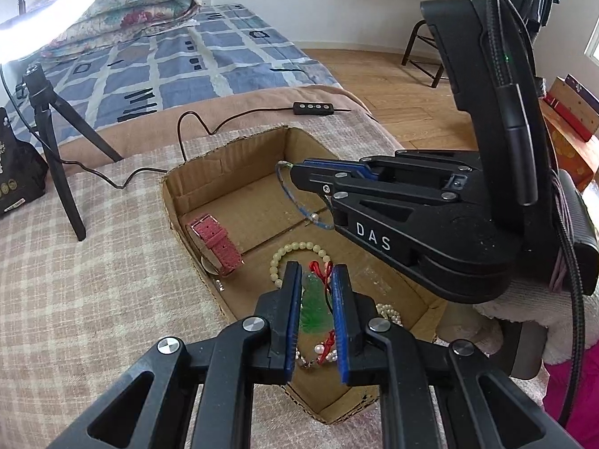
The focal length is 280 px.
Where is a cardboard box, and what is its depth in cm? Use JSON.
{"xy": [234, 184], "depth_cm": 30.7}
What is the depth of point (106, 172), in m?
0.296
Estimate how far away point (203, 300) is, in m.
0.227
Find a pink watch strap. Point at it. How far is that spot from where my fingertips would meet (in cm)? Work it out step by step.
Where the fingertips would meet: at (313, 273), depth ≈ 13.1 cm
Pink watch strap: at (204, 227), depth ≈ 20.7 cm
Ahead = object depth − fingertip depth = 20.7 − 13.1 = 7.6 cm
Right of the fingertips ≈ -8.7 cm
Down from the fingertips ≈ -1.5 cm
Total distance = √(ahead² + right² + down²) = √(7.6² + (-8.7)² + (-1.5)²) = 11.6 cm
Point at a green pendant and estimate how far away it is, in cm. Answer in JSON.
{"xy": [316, 320], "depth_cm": 11.6}
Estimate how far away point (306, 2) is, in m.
1.286
